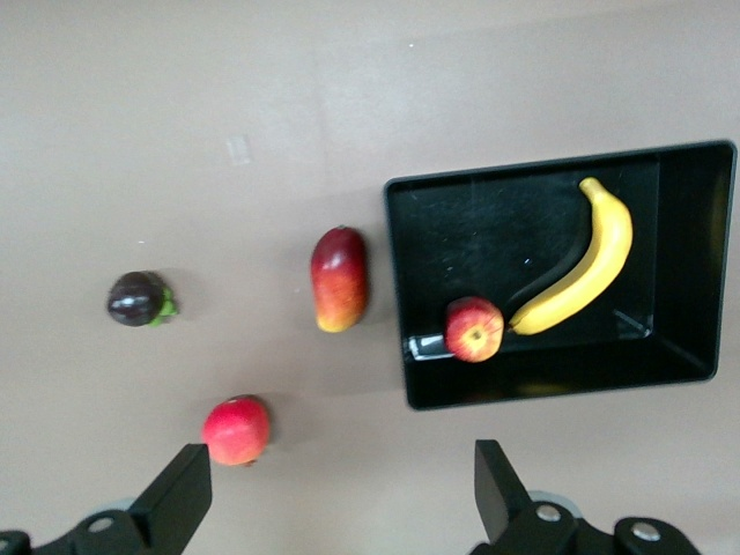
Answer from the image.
### Report the depth value at point (703, 30). Reply in plain English.
That's 46.0 cm.

### Tell me the distance between the camera and the box near (556, 387). Reply in plain English.
The camera is 47.5 cm from the box near (556, 387).

### The dark purple fruit near (139, 300) vs point (357, 399), which is nearer the lens? Reply in plain English.
The dark purple fruit near (139, 300) is closest.

### Quick one: depth of the round red fruit near (235, 430)? Reply in plain English.
52.3 cm.

### Which object has the greater depth, point (701, 491) or point (268, 79)? Reply in plain English.
I'd go with point (701, 491).

### Between point (483, 510) and point (206, 274), which is nearer the lens? Reply in plain English.
That would be point (483, 510).

### Report the depth value at point (717, 391). Reply in plain English.
56.9 cm.

### Find the distance between point (206, 274) and the box near (556, 387). Reply in plain English.
It comes to 41.9 cm.

